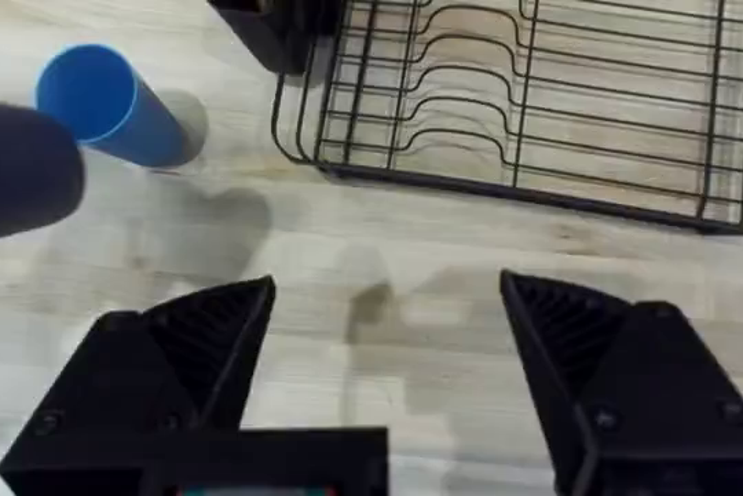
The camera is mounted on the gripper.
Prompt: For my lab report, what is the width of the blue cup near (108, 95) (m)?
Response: Approx. 0.061 m

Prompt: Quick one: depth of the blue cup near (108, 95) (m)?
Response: Approx. 0.427 m

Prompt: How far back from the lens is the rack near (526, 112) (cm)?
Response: Approx. 45.5 cm

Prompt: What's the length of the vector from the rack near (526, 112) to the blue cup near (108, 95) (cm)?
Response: Approx. 36.4 cm

